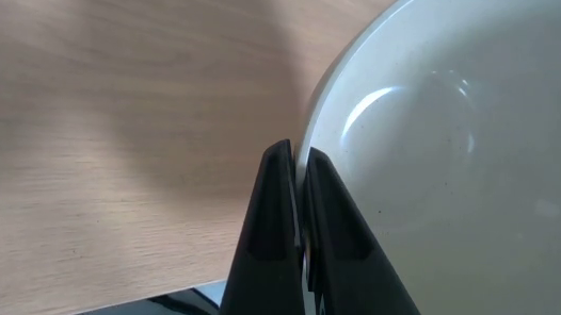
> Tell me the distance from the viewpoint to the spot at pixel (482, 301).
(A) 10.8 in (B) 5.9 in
(B)
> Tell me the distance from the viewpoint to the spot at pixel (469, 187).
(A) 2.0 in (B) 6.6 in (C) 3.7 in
(B)
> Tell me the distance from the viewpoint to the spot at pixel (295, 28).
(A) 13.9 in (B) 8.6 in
(B)
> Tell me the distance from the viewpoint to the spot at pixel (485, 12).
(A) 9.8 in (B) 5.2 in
(B)
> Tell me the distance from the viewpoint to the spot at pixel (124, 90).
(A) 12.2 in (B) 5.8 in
(B)
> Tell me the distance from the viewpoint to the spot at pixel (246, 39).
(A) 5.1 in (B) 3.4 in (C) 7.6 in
(C)
